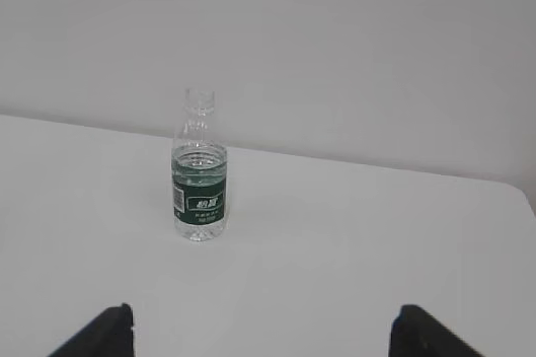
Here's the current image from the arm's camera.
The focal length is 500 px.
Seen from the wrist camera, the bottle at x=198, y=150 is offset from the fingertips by 2.2 in left.
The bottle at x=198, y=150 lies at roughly 20.2 in from the camera.
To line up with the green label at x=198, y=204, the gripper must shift left.
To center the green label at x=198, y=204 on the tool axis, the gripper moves 2.4 in left and 5.3 in down.
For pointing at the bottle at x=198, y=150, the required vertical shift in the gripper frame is down.
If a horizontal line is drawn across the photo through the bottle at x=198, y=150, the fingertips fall below it.
